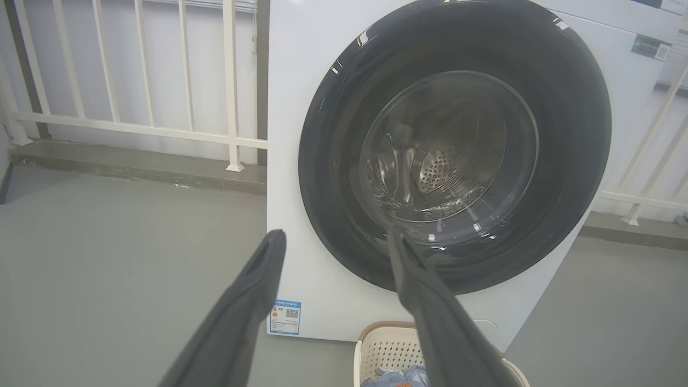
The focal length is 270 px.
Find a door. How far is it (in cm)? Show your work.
Location: (570, 134)
Edges: (299, 147), (609, 147)
Apparent span = 609 − 299 = 310 px
Real span ≈ 44.4 cm
Depth = focal length × real span ÷ apparent span = 270 × 44.4 ÷ 310 = 38.7 cm
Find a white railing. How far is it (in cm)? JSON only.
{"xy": [231, 80], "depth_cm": 103.6}
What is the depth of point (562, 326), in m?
0.726
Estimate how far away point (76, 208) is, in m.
0.912
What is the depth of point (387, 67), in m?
0.344
